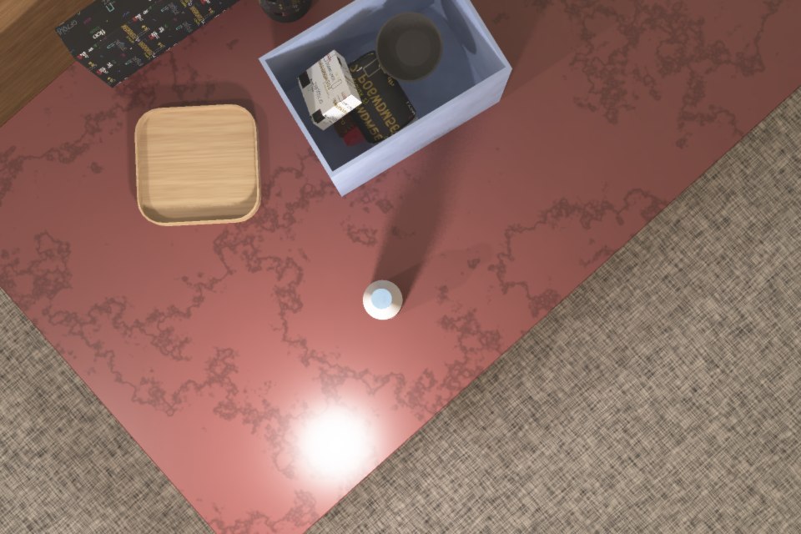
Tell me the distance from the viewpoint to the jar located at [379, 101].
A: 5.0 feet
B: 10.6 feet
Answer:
A
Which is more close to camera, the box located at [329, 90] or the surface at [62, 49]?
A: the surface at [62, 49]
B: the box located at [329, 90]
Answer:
B
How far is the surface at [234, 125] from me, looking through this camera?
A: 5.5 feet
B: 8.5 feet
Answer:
A
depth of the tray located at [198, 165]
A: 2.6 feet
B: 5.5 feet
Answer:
B
